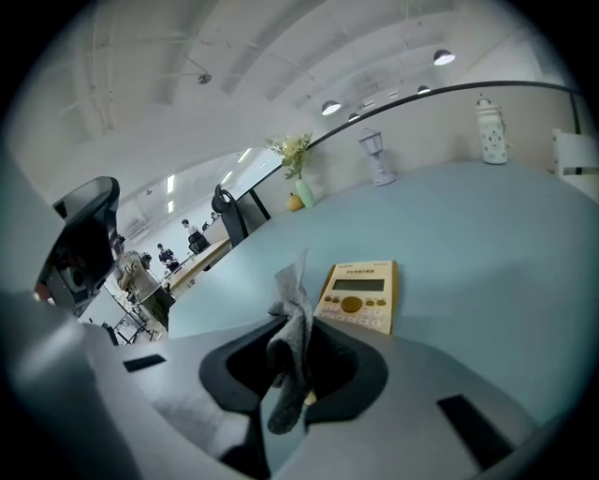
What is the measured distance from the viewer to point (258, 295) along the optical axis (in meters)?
0.241

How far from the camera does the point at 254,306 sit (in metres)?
0.221

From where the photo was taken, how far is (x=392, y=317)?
0.329ft

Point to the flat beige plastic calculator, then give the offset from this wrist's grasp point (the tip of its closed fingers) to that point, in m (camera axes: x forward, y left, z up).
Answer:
(360, 293), offset (0.022, -0.067, 0.004)

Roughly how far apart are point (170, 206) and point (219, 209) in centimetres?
485.0

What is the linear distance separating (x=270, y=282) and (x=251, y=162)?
19.749ft

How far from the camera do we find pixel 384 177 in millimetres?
395

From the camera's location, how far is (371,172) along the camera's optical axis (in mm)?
495

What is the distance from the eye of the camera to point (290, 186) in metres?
0.733

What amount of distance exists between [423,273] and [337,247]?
0.470 feet

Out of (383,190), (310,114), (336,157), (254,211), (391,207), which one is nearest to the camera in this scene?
(391,207)

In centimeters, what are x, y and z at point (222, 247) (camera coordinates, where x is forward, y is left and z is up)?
(126.6, 74.4, -3.9)

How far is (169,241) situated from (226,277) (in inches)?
220.09

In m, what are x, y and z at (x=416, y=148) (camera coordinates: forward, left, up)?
(0.354, -0.410, 0.333)

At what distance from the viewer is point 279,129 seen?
3.276 m

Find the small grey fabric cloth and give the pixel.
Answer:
[296,304]

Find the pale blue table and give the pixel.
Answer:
(487,244)

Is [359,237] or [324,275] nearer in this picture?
[324,275]

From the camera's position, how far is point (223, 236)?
1.621 m

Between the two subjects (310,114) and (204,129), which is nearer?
(204,129)
